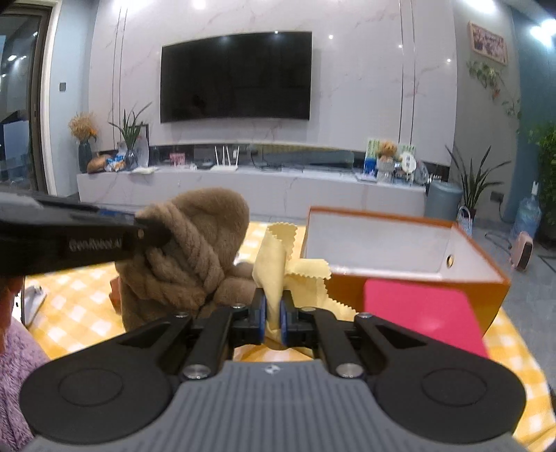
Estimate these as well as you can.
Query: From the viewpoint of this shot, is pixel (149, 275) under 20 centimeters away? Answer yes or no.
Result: yes
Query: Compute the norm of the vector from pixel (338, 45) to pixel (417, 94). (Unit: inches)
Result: approximately 26.6 inches
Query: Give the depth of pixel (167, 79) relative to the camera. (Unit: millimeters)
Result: approximately 1655 millimeters
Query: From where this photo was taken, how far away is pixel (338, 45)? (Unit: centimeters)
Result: approximately 145.4 centimeters
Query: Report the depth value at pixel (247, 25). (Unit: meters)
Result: approximately 1.477 meters
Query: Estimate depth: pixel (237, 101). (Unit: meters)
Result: approximately 1.674 meters
